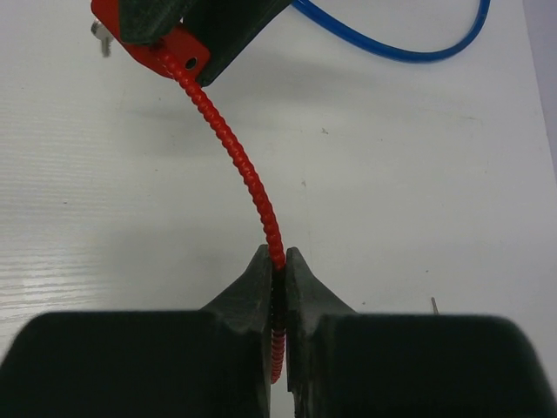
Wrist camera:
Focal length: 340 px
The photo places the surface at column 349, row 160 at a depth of 34.8 centimeters.
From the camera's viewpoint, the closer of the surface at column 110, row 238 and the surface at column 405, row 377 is the surface at column 405, row 377.
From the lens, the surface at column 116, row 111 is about 25.6 centimeters away.
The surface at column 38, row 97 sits 23.5 centimeters from the camera.
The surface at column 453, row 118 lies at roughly 43.8 centimeters from the camera.
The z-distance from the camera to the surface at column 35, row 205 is 22.3 centimeters.
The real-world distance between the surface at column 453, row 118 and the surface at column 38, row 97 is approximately 44.3 centimeters.
